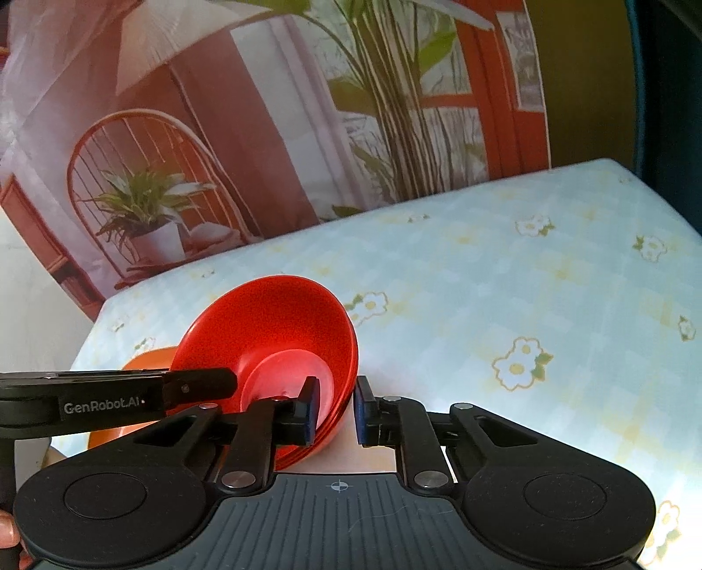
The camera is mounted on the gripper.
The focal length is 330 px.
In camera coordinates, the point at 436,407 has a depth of 208 millimetres.
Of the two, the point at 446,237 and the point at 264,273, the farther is the point at 264,273.
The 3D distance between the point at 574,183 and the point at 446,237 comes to 209 millimetres.
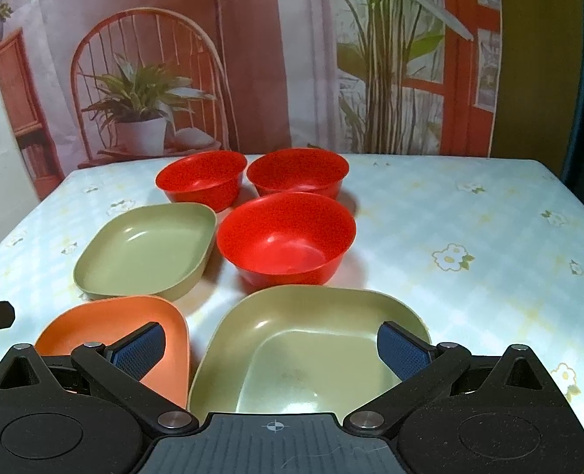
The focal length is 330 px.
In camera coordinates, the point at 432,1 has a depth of 393 millimetres.
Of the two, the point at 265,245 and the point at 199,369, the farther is the point at 265,245.
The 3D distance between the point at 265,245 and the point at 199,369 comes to 152 millimetres.
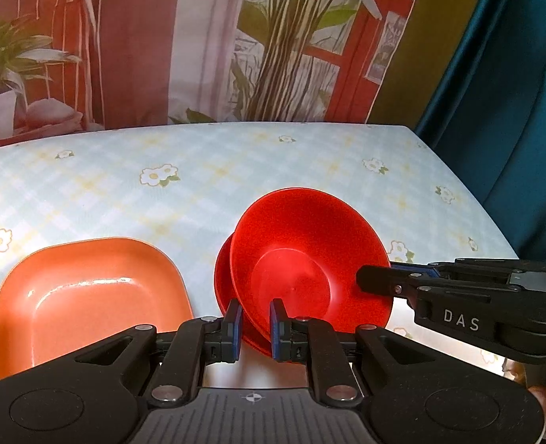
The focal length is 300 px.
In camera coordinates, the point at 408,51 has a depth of 479 millimetres.
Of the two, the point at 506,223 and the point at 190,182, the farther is the point at 506,223.
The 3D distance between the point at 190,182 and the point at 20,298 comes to 211 millimetres.
